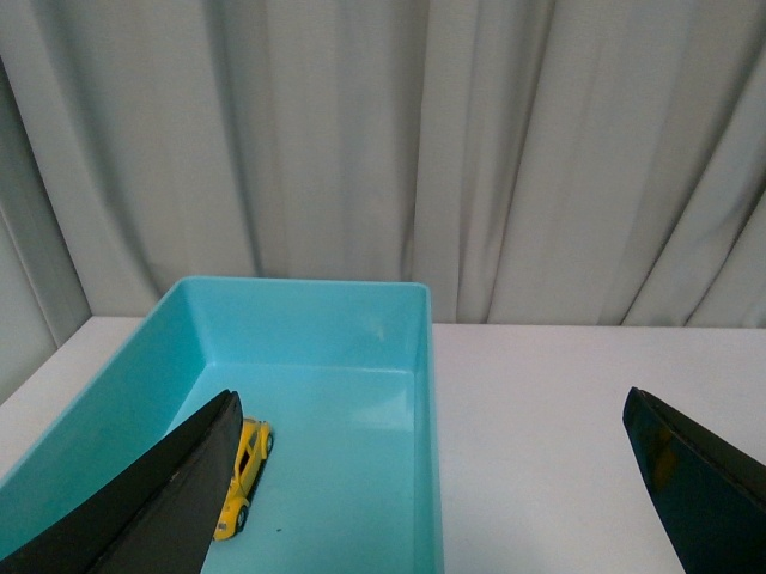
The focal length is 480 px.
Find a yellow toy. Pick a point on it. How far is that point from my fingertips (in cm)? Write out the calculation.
Where the fingertips would meet: at (424, 394), depth ≈ 10.2 cm
Yellow toy: at (256, 439), depth ≈ 37.2 cm
Ahead = object depth − fingertip depth = 37.2 − 10.2 = 27.0 cm
Right of the fingertips ≈ -10.7 cm
Down from the fingertips ≈ 9.2 cm
Total distance = √(ahead² + right² + down²) = √(27.0² + (-10.7)² + 9.2²) = 30.5 cm
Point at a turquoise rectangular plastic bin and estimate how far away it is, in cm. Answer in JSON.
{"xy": [326, 359], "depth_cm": 48.7}
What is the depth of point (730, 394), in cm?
47.1
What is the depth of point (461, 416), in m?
0.442
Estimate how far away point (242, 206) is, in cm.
47.8
